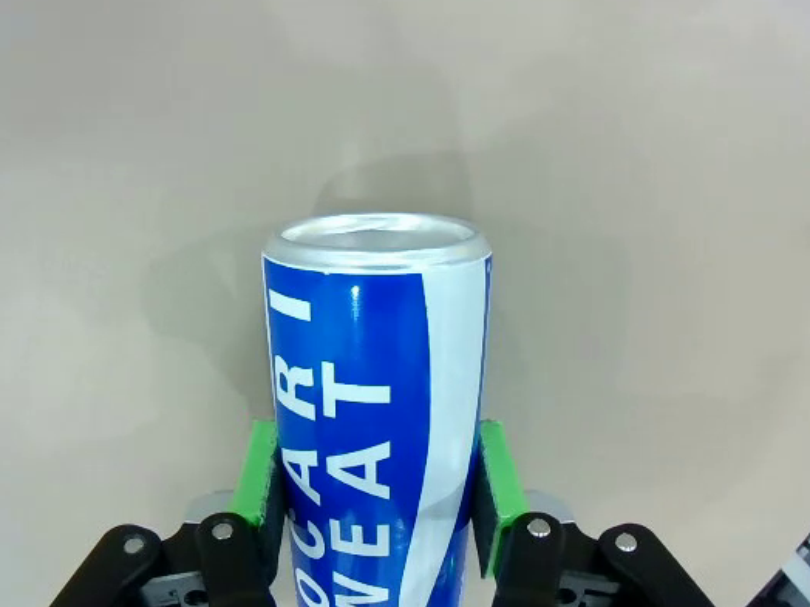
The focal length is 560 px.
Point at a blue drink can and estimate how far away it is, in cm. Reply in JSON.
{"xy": [376, 295], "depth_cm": 10.4}
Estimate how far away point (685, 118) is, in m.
0.154
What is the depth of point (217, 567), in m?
0.089
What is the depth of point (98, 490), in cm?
17.5
